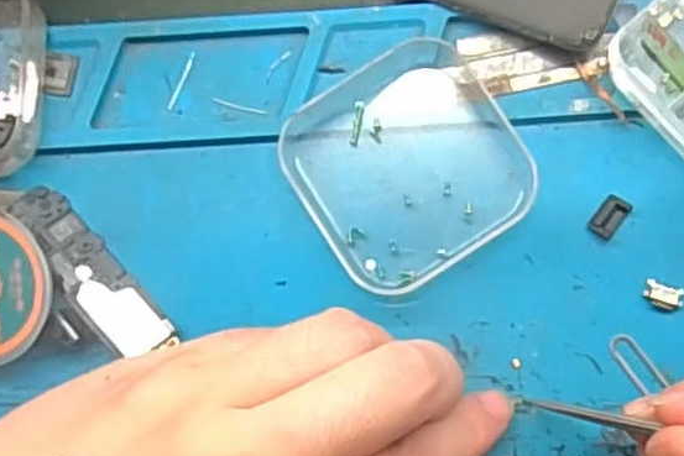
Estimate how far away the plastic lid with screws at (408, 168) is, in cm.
24.6
